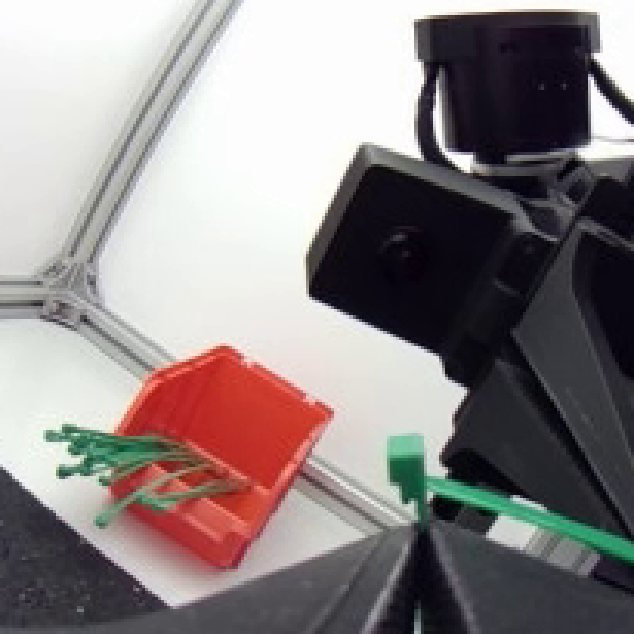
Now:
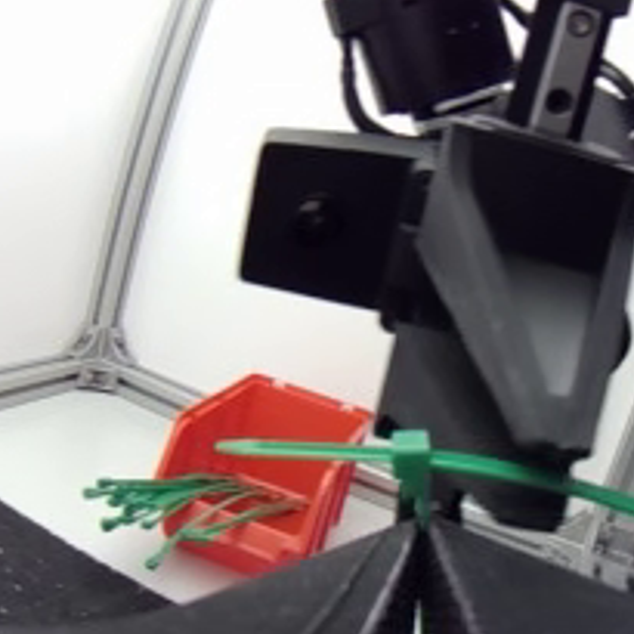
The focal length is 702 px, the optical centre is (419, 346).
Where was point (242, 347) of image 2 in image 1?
[212, 313]
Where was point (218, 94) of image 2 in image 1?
[252, 55]
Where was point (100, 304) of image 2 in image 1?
[81, 236]
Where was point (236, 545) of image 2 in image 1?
[184, 518]
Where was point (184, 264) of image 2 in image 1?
[174, 216]
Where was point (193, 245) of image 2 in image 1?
[189, 200]
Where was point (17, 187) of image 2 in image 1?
[32, 100]
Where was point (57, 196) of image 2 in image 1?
[67, 118]
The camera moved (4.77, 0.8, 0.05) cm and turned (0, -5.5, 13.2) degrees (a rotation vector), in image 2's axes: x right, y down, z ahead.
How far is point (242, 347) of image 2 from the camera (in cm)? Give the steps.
Same point in image 1: (212, 313)
Lens distortion: too large to triangulate
Depth by eye ≈ 88.3 cm
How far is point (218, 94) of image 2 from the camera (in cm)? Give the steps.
Same point in image 1: (252, 55)
Lens distortion: too large to triangulate
Depth by eye ≈ 84.8 cm
